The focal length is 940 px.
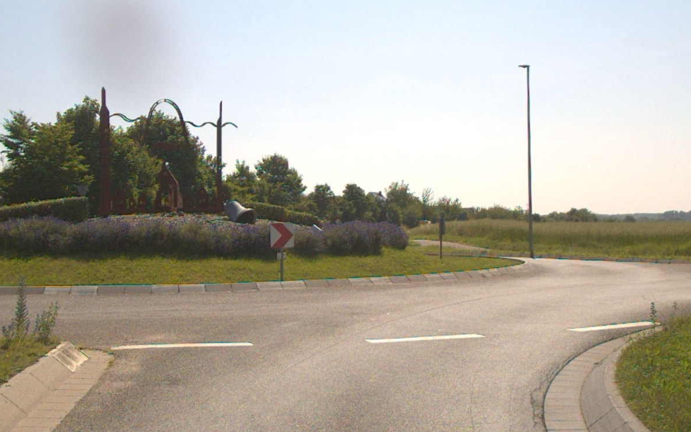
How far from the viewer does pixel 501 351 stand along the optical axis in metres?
10.9

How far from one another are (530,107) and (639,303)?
28.3 m

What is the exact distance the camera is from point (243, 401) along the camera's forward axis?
308 inches

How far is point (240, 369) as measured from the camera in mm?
9309

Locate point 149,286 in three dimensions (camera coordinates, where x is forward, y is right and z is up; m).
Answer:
(17.72, -3.73, -1.28)

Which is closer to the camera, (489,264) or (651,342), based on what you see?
(651,342)

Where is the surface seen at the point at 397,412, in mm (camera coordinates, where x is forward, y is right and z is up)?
(7504, 413, -1486)

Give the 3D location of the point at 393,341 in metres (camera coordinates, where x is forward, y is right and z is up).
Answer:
(11.37, 0.58, -1.44)

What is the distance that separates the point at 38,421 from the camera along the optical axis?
6923 mm

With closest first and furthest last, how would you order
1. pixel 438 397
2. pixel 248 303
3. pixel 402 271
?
1. pixel 438 397
2. pixel 248 303
3. pixel 402 271

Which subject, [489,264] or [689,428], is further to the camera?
[489,264]

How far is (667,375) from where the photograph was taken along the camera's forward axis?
789 centimetres

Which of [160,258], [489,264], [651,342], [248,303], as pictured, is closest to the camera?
[651,342]

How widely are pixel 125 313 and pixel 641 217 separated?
45639 mm

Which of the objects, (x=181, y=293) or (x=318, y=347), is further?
(x=181, y=293)

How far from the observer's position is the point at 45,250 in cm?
2198

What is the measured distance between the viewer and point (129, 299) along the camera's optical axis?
52.7ft

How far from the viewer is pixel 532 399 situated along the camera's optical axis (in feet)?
27.4

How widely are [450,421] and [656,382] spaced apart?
176cm

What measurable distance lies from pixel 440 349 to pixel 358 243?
45.4ft

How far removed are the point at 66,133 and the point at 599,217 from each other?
33.5m

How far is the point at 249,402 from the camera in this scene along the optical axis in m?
7.69

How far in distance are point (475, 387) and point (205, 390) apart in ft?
7.98
